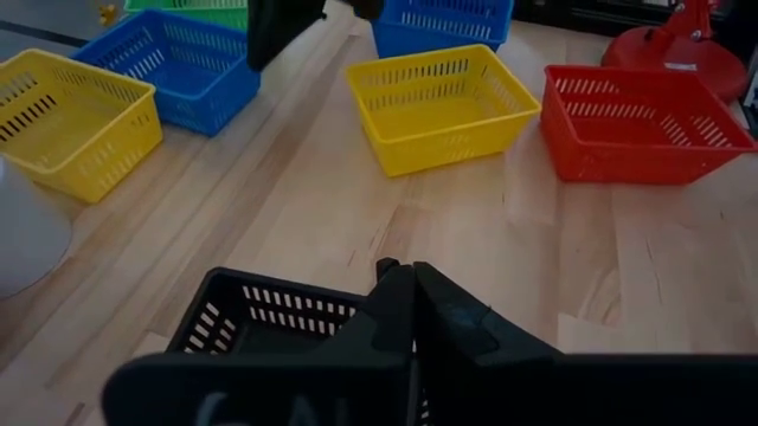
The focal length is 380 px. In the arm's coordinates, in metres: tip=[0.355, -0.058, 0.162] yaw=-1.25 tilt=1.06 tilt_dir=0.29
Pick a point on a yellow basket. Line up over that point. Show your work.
Yellow basket: pixel (79, 124)
Where the gripper would land: (382, 424)
Error right in the picture ~ -0.309 m
Error up in the picture ~ 0.263 m
Picture right, in the arm's axes = (cos(yaw), sin(yaw)) = (cos(-1.25), sin(-1.25)) = (0.315, -0.949)
Picture up, in the arm's axes = (-sin(yaw), cos(yaw)) = (0.949, 0.315)
Move = error right * picture right + error up * picture up = -0.309 * (0.315, -0.949) + 0.263 * (0.949, 0.315) = (0.152, 0.376) m
Goal = tip + move = (0.355, -0.058) + (0.152, 0.376) = (0.507, 0.318) m
Length of the move = sqrt(0.152**2 + 0.376**2) = 0.406 m
Lined up already (within 0.02 m)? 0.406 >= 0.02, so no
